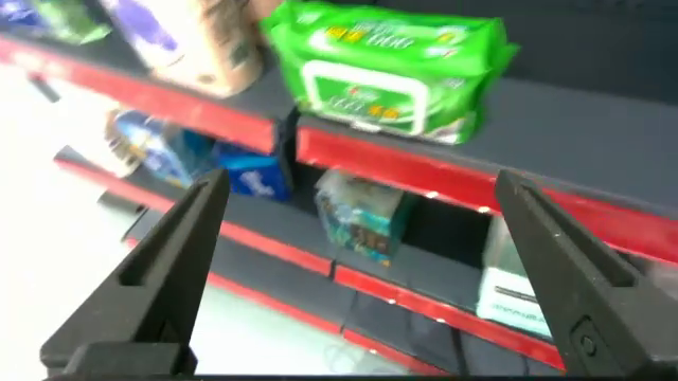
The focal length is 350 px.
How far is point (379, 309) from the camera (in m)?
1.04
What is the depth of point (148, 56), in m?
0.43
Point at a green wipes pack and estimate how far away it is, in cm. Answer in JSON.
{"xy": [387, 69], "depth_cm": 28.2}
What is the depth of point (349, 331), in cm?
104.4
